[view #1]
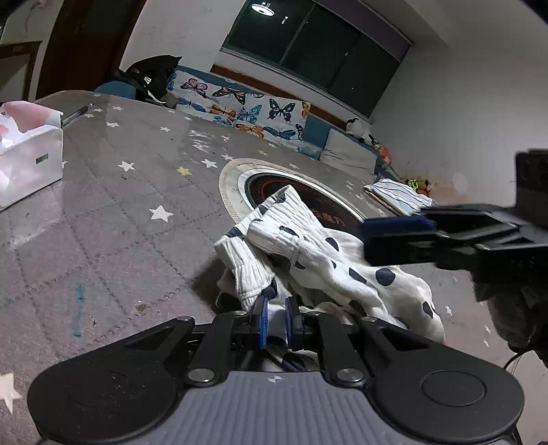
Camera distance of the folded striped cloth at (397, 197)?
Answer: 25.8 inches
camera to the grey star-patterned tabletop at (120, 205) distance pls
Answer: 7.9 inches
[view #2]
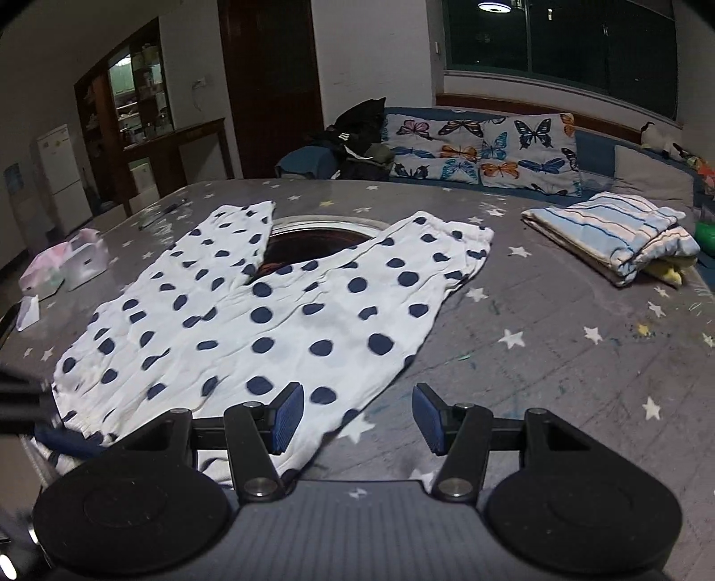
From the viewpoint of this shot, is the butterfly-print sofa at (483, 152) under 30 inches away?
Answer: no
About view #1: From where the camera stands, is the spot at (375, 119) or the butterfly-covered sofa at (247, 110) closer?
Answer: the butterfly-covered sofa at (247, 110)
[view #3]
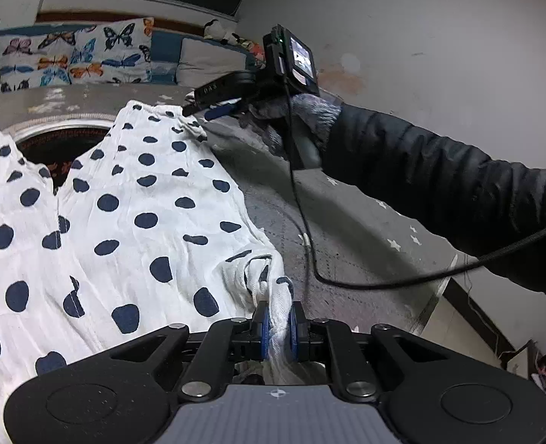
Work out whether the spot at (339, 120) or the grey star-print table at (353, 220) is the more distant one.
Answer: the grey star-print table at (353, 220)
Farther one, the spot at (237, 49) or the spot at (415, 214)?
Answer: the spot at (237, 49)
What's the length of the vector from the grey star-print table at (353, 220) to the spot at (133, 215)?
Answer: 11.2 inches
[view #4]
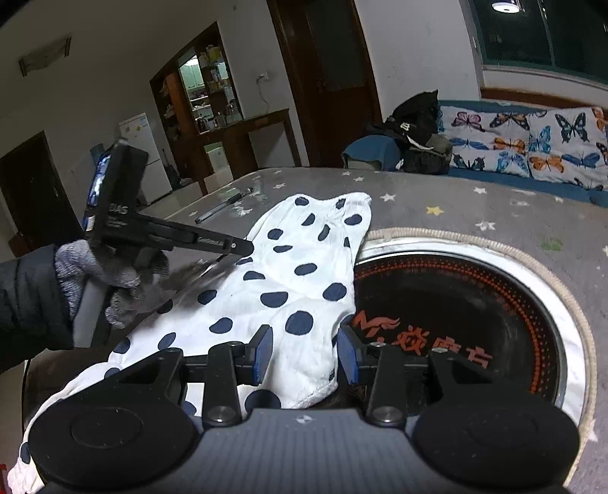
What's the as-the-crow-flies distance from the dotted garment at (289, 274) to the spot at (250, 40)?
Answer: 114.0 inches
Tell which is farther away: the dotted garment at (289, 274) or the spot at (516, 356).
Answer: the dotted garment at (289, 274)
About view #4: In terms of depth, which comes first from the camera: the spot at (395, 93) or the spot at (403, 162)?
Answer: the spot at (403, 162)
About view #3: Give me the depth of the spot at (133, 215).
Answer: 8.7 inches
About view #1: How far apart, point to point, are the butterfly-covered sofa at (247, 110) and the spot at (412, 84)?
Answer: 80.6 inches
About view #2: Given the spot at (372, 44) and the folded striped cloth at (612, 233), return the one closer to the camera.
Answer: the folded striped cloth at (612, 233)
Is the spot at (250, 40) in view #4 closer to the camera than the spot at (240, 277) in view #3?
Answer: no
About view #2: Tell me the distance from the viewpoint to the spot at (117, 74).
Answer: 104.5 inches
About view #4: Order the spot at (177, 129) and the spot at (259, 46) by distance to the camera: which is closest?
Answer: the spot at (259, 46)
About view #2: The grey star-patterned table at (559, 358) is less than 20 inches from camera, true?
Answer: yes
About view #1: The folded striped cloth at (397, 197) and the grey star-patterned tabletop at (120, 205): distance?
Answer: 26.4 inches
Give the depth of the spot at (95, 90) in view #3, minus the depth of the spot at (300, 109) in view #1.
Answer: -55.9 inches
